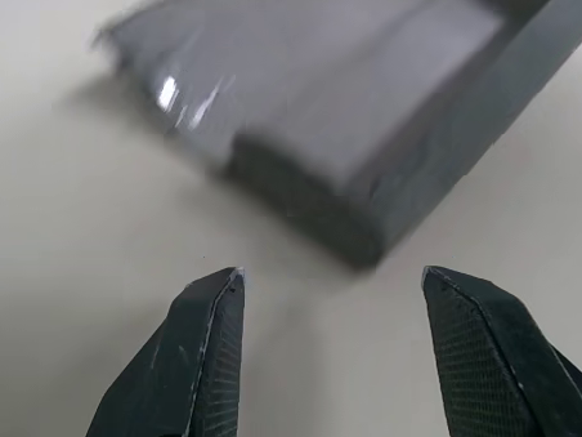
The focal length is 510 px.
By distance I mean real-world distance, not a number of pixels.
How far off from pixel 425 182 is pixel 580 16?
106 mm

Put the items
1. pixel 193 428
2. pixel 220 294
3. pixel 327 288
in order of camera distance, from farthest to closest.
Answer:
pixel 327 288
pixel 220 294
pixel 193 428

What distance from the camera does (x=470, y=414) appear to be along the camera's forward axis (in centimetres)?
7.7

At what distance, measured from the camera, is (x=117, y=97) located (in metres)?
0.18

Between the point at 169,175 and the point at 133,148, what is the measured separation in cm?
1.8

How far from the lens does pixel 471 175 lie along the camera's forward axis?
0.17 metres

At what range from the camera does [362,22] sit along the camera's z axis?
0.22 meters

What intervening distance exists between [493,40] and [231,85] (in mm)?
115

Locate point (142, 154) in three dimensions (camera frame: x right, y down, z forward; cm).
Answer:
(-5.0, -2.1, 17.1)

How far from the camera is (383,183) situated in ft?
0.46

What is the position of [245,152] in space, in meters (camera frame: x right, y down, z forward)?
(-0.014, -0.020, 0.155)

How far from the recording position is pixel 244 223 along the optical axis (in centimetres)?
15.6

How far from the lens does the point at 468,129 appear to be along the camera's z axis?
160 millimetres

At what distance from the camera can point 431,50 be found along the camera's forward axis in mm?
213

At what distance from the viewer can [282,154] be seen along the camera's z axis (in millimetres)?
146

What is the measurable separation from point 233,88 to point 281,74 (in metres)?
0.02

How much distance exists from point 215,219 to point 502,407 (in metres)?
0.11

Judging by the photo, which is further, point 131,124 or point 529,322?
point 131,124

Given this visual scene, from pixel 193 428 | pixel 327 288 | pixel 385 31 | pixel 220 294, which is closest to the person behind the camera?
pixel 193 428

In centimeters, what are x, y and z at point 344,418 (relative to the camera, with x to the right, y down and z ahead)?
(1.2, 4.4, 11.1)

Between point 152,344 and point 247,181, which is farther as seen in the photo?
point 247,181

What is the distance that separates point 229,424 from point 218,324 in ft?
0.05

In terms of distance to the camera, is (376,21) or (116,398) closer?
(116,398)
